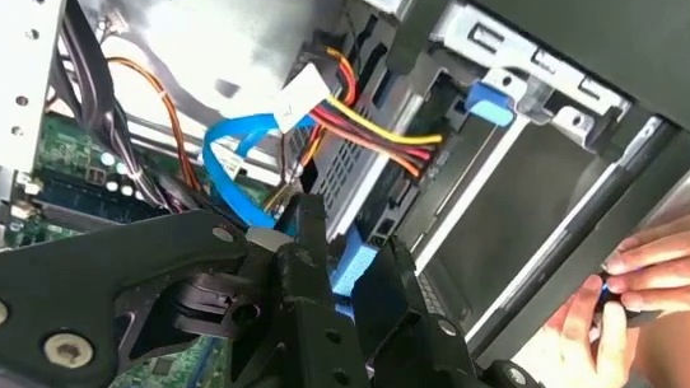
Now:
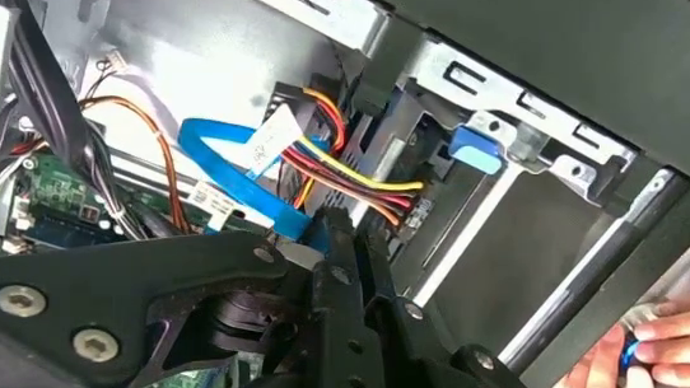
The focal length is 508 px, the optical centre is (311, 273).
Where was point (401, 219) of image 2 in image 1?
[421, 170]
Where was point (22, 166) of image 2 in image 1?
hidden
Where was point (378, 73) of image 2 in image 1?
[409, 35]
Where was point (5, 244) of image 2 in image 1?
[14, 209]
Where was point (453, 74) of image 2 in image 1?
[476, 35]
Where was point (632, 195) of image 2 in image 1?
[625, 141]
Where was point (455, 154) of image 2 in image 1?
[471, 109]
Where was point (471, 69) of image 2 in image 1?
[492, 29]
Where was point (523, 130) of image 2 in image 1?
[530, 84]
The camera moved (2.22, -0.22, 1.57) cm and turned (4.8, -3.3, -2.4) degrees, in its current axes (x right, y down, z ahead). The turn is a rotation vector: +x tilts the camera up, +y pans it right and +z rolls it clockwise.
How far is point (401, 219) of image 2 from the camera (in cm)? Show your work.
Match in image 1: (421, 170)
Lens distortion: small
Without the rotation = (421, 170) rotated by (-4.8, 3.3, 2.4) degrees = (454, 218)
Shift in x = 454 - 401 = 53 px
Pixels from centre = 454 - 311 = 143 px
Depth = (focal length × move right - pixels from centre × move ahead) / shift = (508 × 2.22 - 143 × 1.57) / 53 = (1127.76 - 224.51) / 53 = 903.25 / 53 = 17.0 cm
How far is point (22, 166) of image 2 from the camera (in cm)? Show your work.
Match in image 1: hidden, so can't triangulate
Estimated depth ≈ 29.0 cm
